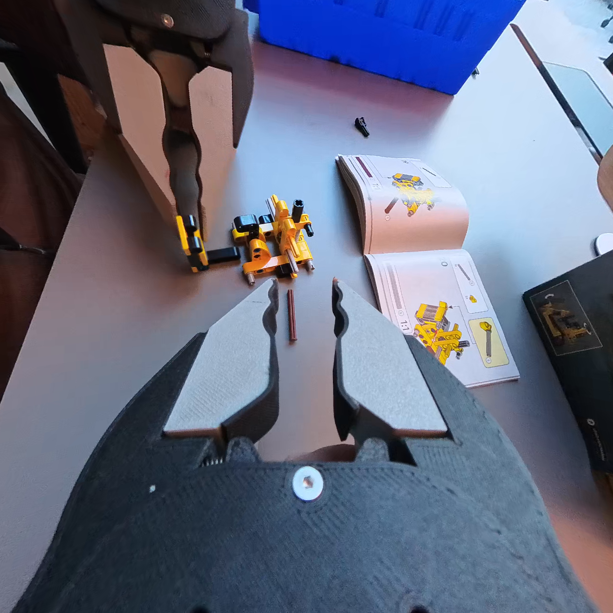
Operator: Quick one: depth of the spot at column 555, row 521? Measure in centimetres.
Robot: Depth: 16.7 centimetres.
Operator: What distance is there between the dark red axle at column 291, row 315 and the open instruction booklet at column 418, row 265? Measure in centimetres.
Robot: 12.1 centimetres or so.
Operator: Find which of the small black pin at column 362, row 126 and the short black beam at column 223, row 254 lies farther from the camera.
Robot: That's the small black pin.
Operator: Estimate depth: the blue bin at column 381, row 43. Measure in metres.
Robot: Somewhere near 0.304 metres.
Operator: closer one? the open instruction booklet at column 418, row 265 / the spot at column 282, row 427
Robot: The spot at column 282, row 427 is closer.
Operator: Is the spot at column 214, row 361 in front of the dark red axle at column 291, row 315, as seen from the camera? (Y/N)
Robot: Y
